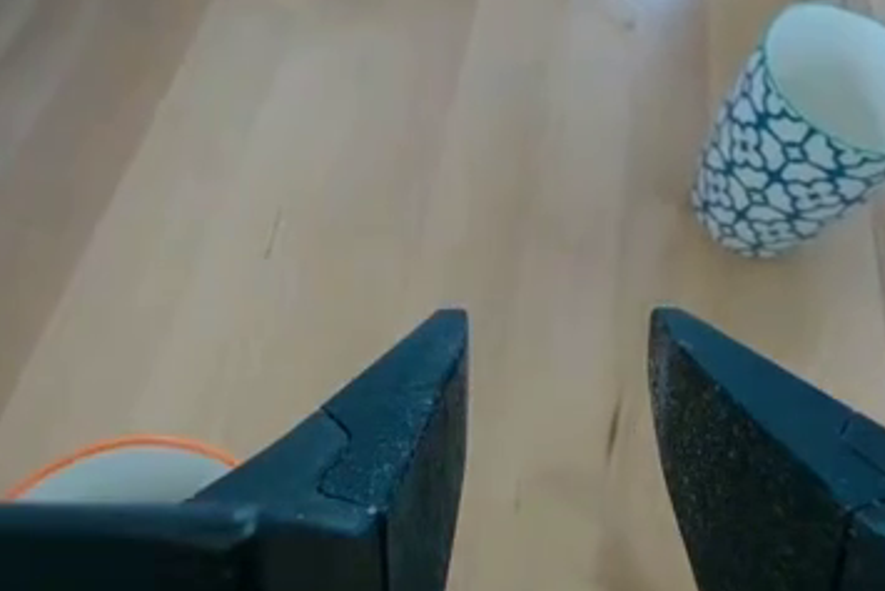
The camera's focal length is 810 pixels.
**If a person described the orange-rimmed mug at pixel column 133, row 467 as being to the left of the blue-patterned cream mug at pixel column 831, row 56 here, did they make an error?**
No

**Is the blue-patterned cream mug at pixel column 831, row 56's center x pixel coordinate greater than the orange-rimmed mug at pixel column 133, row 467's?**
Yes

